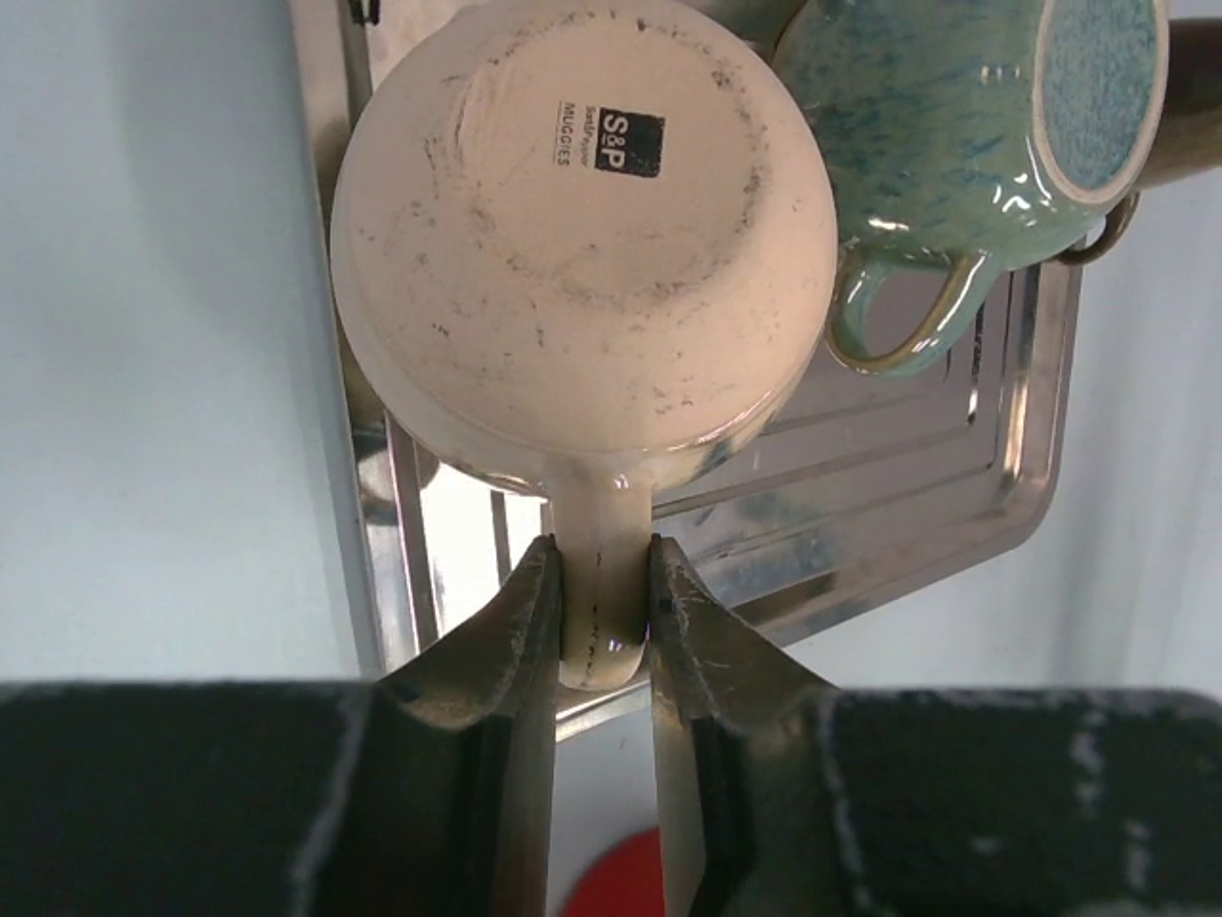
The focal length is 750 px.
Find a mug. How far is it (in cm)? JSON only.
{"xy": [583, 220], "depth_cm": 11.3}
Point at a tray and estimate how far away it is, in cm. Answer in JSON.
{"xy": [884, 486], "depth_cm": 32.3}
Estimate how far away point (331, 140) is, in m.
0.17
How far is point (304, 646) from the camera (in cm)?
20.4
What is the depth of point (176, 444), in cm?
17.7
